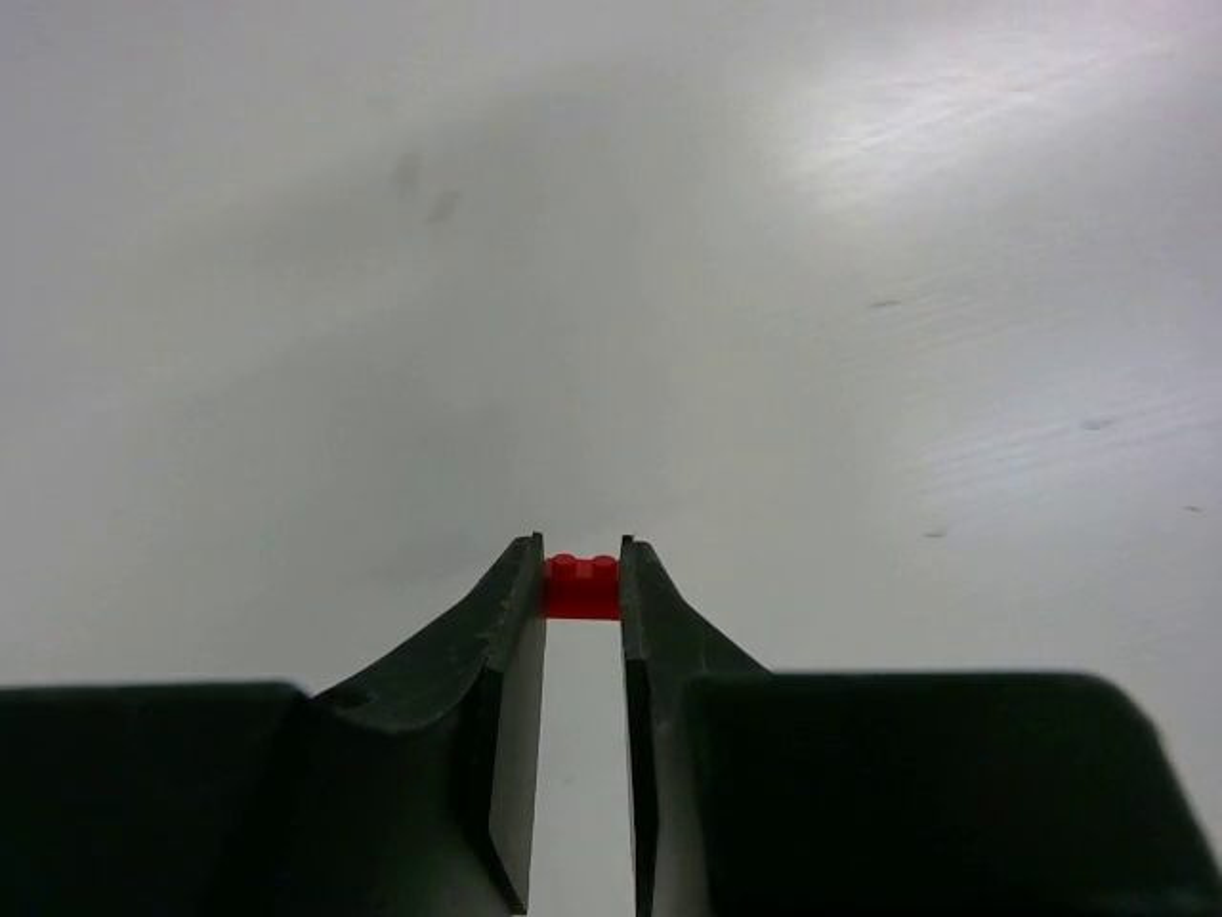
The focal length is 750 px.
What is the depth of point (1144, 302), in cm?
24.8
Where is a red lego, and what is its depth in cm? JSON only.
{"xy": [581, 585], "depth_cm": 14.2}
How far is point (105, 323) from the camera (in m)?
0.295
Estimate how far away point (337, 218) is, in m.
0.269
